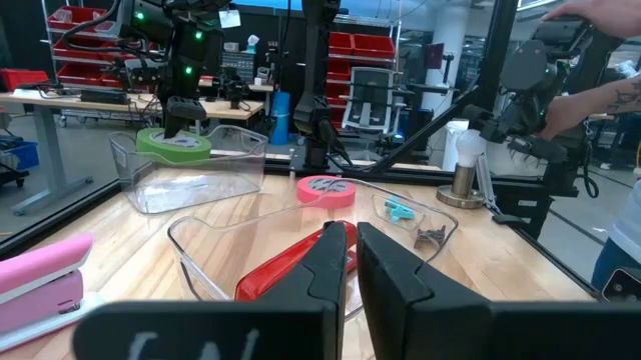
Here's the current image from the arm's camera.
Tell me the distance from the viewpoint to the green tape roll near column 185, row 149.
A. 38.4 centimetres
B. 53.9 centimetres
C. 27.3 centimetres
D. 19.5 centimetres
B.
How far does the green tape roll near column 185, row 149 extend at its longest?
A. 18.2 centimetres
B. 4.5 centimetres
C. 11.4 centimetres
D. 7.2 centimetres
C.
